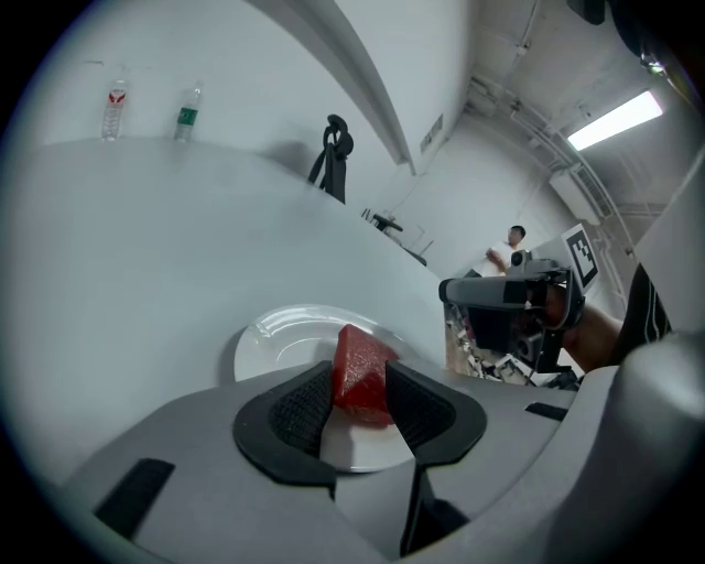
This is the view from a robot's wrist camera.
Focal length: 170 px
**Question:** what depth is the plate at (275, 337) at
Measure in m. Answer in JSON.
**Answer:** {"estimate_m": 0.103}

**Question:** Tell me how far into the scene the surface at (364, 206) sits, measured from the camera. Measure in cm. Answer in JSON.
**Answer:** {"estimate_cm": 209.7}

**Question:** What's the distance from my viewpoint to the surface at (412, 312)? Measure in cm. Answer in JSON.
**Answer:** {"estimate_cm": 25.9}

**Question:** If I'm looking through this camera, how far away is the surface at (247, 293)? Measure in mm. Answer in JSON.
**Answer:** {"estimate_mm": 122}

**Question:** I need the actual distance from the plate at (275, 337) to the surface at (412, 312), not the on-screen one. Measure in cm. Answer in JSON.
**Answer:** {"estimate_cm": 21.3}

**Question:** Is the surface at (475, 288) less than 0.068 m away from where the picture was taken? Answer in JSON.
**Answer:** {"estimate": false}

